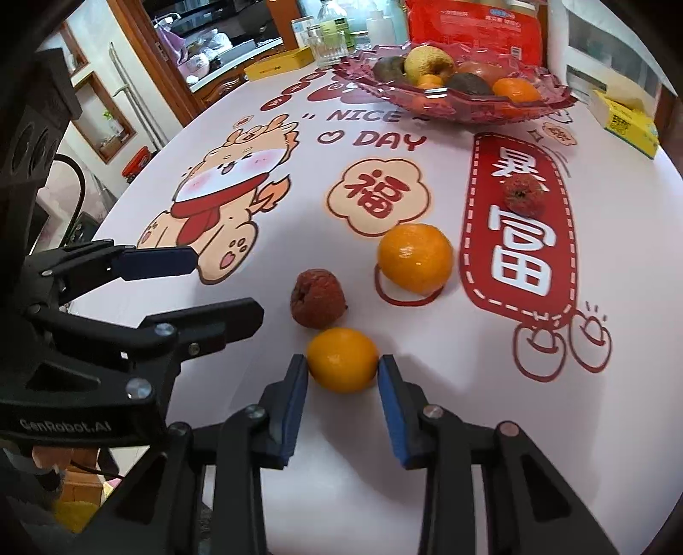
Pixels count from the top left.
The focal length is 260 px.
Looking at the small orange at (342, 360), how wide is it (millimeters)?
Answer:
about 33 mm
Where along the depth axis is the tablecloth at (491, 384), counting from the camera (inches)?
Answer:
about 4.5 in
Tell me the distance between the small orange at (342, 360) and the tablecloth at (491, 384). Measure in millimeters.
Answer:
about 80 mm
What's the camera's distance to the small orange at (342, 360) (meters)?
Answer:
about 0.110 m
